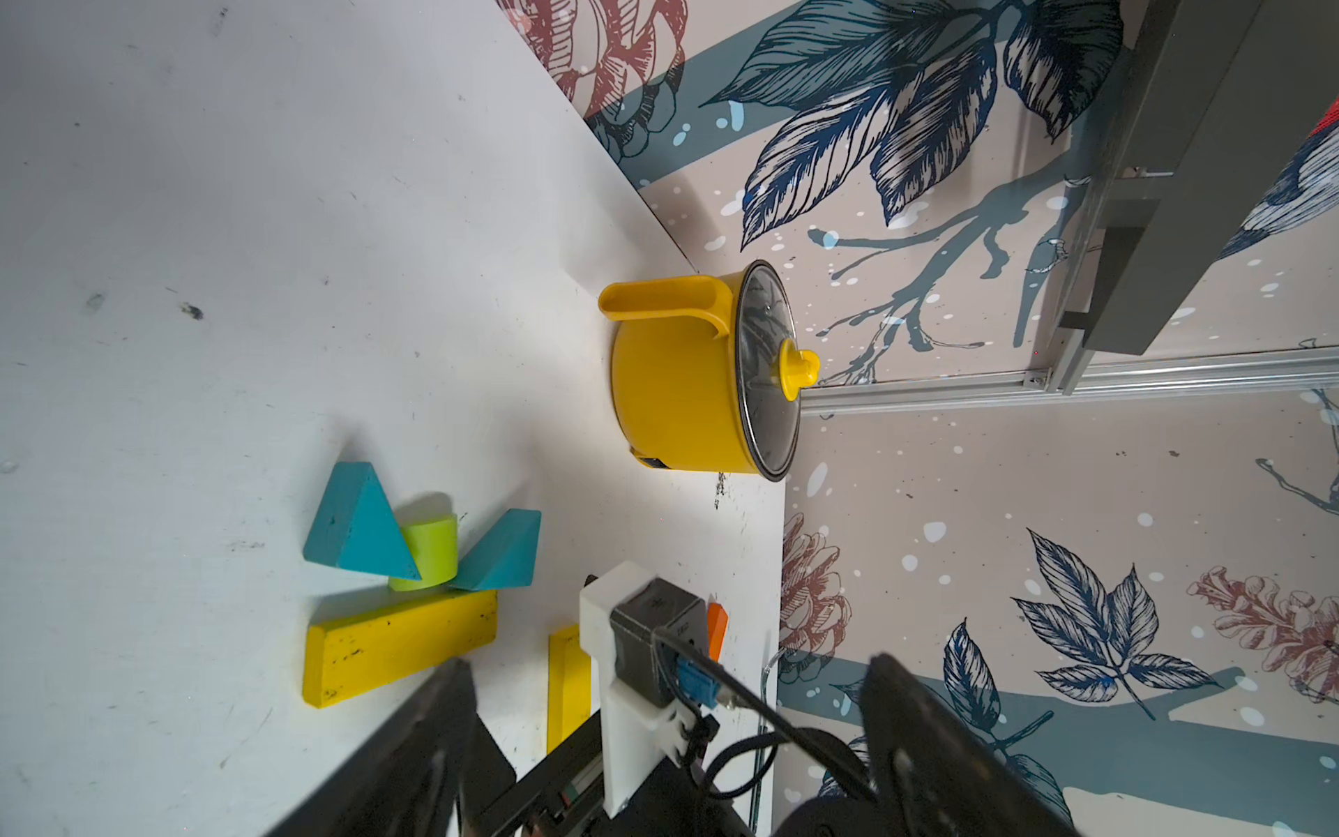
From the camera's viewpoint, the closer of the teal triangle near (356,538) and the yellow pot near (713,370) is the teal triangle.
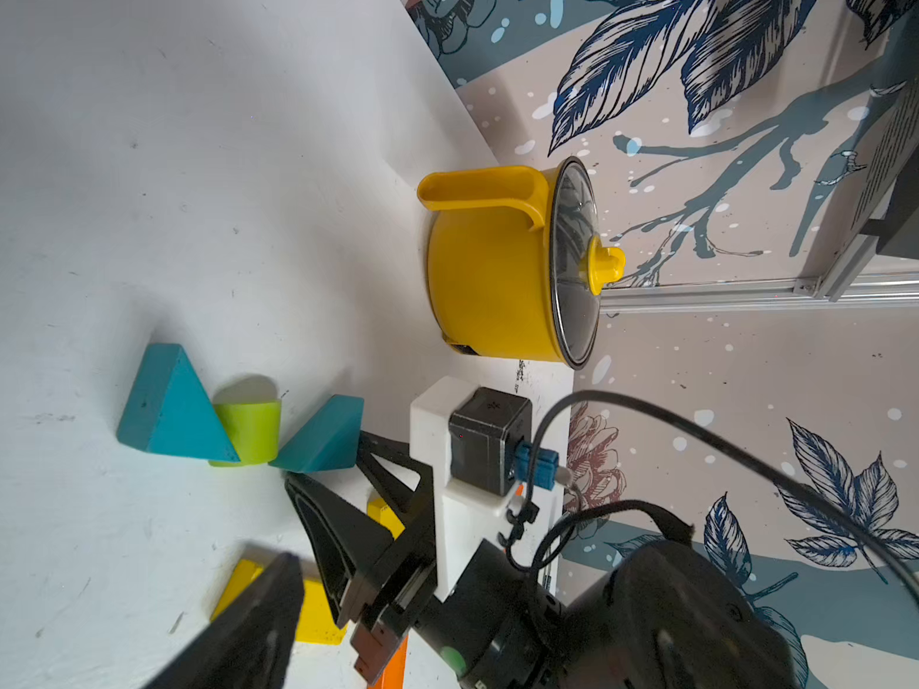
From the camera's viewpoint, the closer of the teal triangle near (168,423) and the yellow block near (316,628) is the teal triangle.
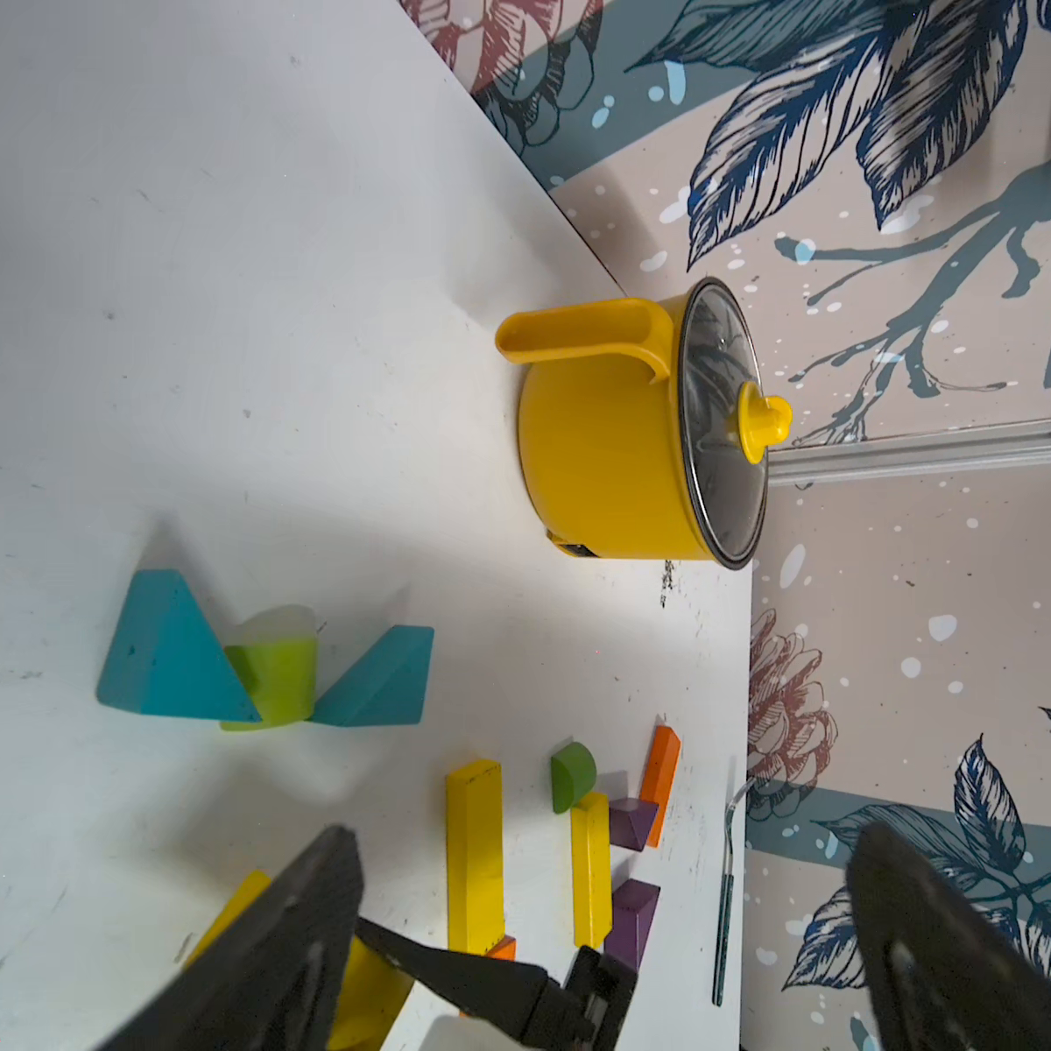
From the camera's viewpoint, the closer of the yellow rectangular block near (592,851) and the yellow pot near (650,425) is the yellow pot.
